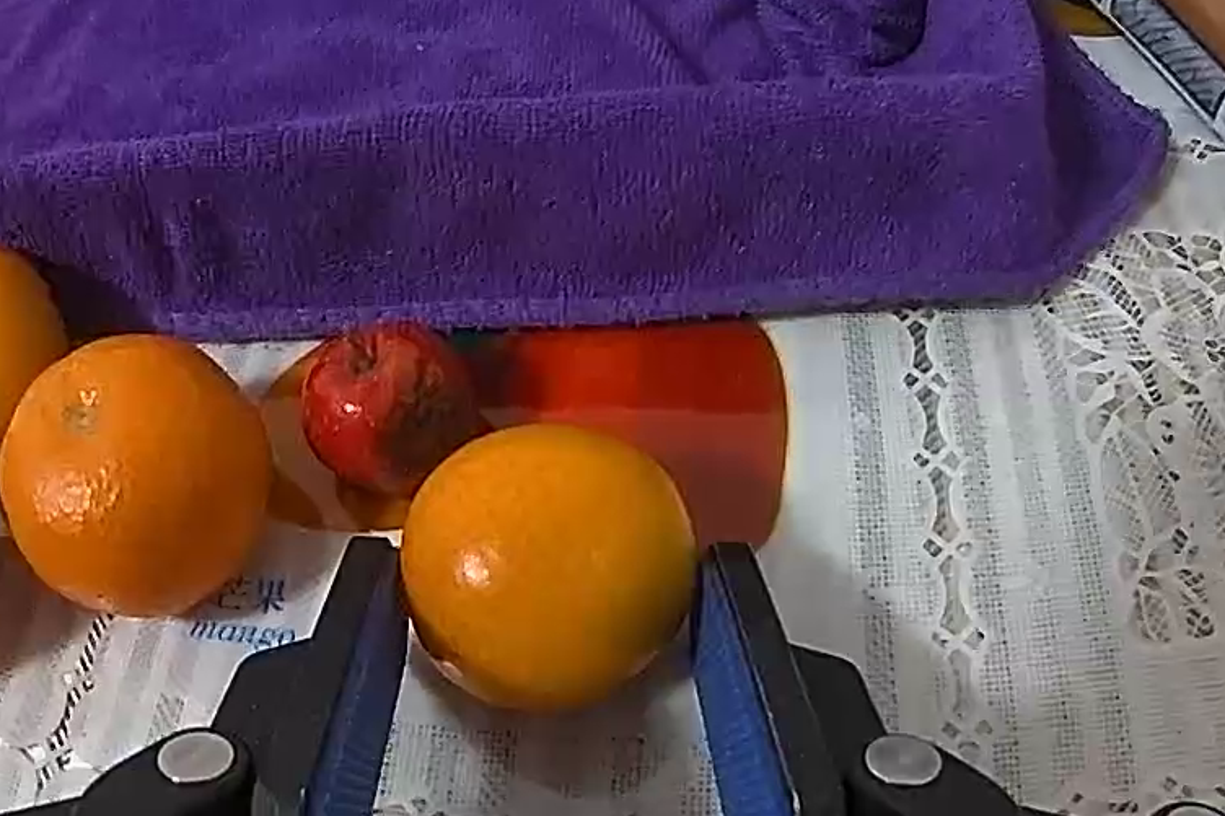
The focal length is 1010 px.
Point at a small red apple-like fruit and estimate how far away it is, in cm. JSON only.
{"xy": [393, 406], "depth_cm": 13.4}
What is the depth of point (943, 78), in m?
0.132
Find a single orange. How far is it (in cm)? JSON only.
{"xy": [548, 569], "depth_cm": 10.4}
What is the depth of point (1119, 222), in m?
0.156
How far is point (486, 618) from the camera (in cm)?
10.4
